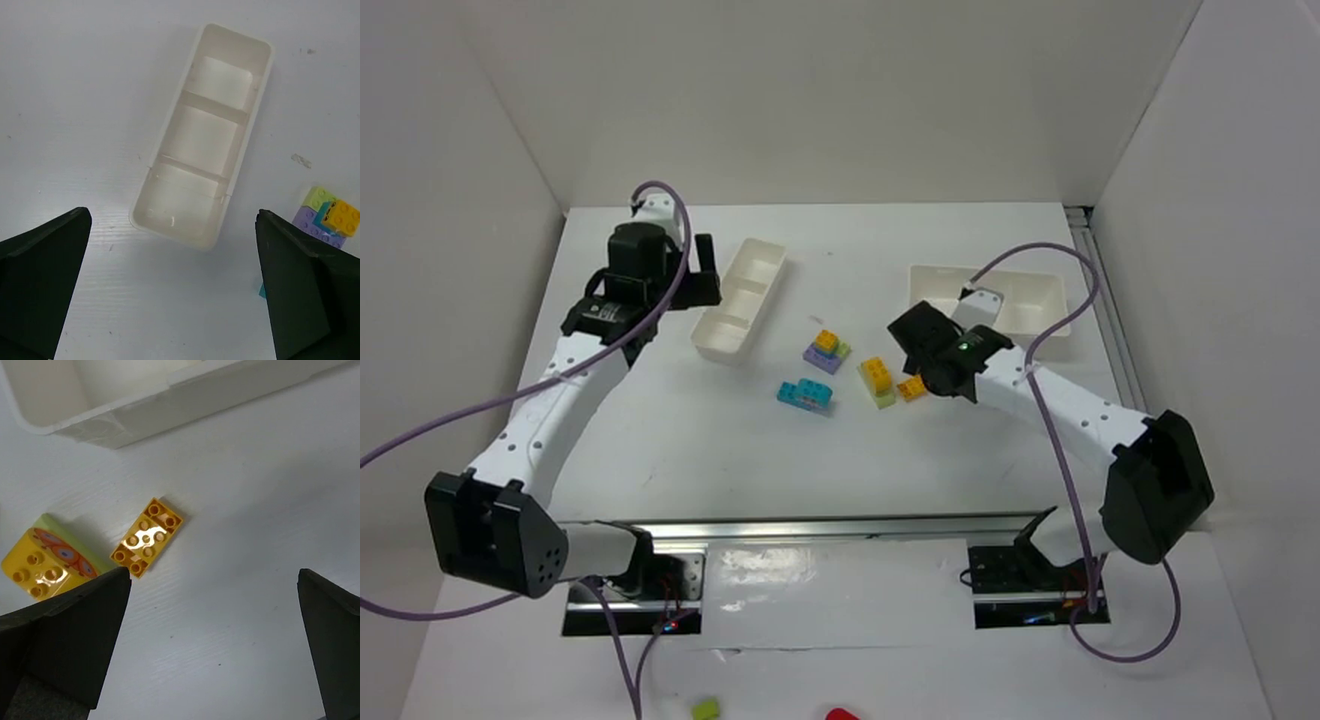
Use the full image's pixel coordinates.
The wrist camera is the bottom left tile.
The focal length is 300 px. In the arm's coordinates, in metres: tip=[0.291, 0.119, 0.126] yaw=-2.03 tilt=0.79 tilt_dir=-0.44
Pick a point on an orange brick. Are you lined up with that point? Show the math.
Orange brick: pixel (147, 538)
Going straight down, the gripper lands at: (221, 549)
Offset right in the image: about -0.060 m
Offset up in the image: about 0.011 m
Image right, in the arm's axes = (cos(yaw), sin(yaw)) = (cos(-2.03), sin(-2.03)) = (-0.443, -0.896)
Image up, in the arm's axes = (-sin(yaw), cos(yaw)) = (0.896, -0.443)
Move = offset right * image right + offset up * image up = -0.060 * (-0.443, -0.896) + 0.011 * (0.896, -0.443) = (0.036, 0.049) m
Goal = tip + move = (0.291, 0.119) + (0.036, 0.049) = (0.327, 0.168) m
Distance to move = sqrt(0.036^2 + 0.049^2) = 0.061 m
Lined up (within 0.02 m)? 0.061 >= 0.02, so no
